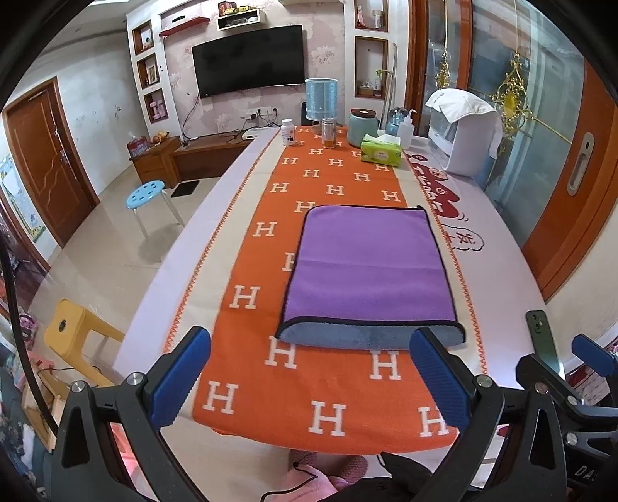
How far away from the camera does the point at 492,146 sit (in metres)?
0.542

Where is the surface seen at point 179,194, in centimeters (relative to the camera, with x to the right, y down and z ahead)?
(-130.0, -68.5, 209.5)

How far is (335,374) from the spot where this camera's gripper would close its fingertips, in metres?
0.214

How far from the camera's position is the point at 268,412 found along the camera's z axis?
0.877ft

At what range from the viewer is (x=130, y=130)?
2.356 meters

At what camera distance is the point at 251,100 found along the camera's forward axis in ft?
6.393

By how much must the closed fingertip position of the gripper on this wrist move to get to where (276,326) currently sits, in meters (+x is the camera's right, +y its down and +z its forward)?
(-0.048, 0.064, 0.226)

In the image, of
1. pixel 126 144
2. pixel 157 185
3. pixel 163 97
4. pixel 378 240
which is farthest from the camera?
pixel 126 144

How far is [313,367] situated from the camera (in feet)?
1.021

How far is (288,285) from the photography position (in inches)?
15.83

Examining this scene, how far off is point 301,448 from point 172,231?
1.901 metres

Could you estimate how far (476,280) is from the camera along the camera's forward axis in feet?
1.287

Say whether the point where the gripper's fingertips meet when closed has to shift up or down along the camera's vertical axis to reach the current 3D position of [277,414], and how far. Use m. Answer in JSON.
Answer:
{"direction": "down", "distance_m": 0.166}

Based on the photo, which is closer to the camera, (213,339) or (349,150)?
(213,339)

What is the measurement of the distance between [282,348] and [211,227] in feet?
1.126

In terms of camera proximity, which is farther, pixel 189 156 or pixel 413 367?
pixel 189 156

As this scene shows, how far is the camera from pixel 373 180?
64.1 cm

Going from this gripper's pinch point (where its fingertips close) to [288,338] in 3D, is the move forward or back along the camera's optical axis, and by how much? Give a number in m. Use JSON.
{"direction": "forward", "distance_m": 0.195}

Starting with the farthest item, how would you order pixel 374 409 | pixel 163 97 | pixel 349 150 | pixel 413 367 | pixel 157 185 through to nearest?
pixel 163 97 → pixel 157 185 → pixel 349 150 → pixel 413 367 → pixel 374 409

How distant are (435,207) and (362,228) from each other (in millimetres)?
245

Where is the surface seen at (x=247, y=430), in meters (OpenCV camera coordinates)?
(-0.079, 0.223, 0.249)

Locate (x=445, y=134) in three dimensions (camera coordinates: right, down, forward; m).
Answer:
(0.479, -0.443, 0.634)

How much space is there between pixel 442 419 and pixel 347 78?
2335 mm

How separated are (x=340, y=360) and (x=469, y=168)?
77.8 centimetres

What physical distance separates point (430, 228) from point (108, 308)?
1892 millimetres

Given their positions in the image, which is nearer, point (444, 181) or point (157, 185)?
point (444, 181)

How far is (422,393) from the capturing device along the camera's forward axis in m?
0.270
